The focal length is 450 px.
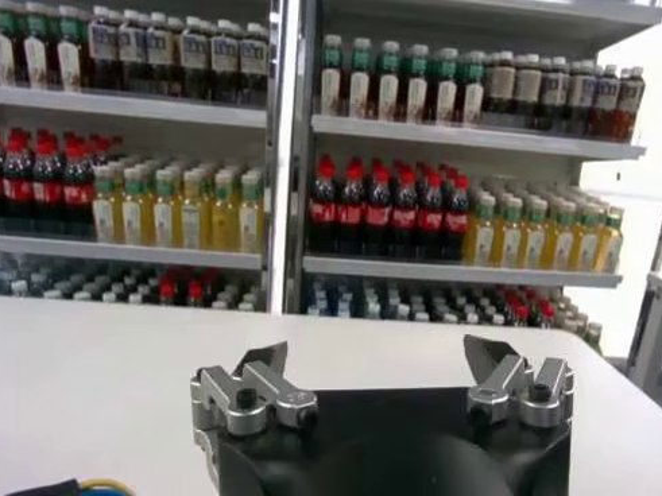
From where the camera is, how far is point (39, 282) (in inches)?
50.18

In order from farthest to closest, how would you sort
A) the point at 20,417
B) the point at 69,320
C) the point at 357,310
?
the point at 357,310
the point at 69,320
the point at 20,417

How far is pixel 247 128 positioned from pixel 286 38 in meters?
0.526

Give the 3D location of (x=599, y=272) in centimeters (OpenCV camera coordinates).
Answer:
(75.3, 7.0, 119.3)

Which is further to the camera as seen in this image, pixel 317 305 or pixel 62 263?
pixel 62 263

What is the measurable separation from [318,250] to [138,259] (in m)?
0.459

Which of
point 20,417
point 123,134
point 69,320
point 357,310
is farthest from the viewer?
point 123,134

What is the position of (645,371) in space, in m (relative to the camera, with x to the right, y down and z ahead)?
(0.791, 0.311, 1.055)

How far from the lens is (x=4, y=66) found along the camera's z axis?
3.710 ft

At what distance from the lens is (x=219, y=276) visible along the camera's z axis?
138.2 cm

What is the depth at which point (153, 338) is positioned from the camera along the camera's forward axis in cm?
56.9

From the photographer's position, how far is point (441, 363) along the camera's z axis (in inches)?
21.50

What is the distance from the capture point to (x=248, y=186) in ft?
3.822

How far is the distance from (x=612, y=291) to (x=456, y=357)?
1.521 m

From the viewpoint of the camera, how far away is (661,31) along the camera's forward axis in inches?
58.16

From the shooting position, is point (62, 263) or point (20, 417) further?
point (62, 263)

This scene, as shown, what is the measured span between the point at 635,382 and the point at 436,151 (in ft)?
2.859

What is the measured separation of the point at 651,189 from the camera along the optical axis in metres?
1.627

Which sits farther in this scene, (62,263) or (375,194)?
(62,263)

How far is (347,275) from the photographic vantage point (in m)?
1.439

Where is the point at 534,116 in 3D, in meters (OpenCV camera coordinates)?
(0.541, -0.349, 1.147)

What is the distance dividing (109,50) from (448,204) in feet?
3.007

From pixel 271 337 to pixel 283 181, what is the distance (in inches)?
20.27
